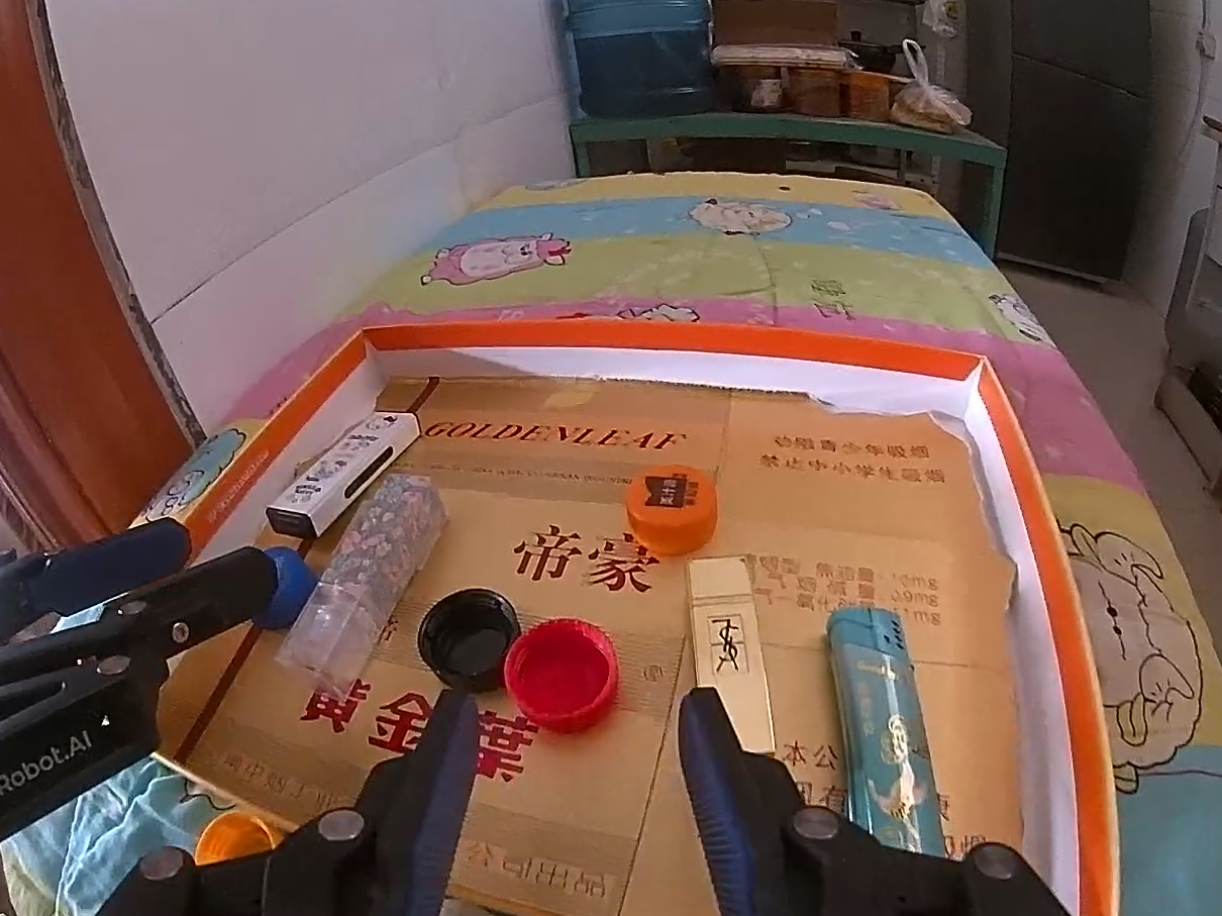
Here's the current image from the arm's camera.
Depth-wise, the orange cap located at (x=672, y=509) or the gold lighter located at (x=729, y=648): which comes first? gold lighter
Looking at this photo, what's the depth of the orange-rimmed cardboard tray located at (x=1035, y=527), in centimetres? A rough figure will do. 16
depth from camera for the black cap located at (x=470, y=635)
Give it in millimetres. 189
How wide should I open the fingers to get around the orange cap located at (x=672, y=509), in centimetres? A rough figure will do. 3
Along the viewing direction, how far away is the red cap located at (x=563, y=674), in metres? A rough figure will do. 0.17
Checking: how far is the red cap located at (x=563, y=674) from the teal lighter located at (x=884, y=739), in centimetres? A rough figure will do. 9
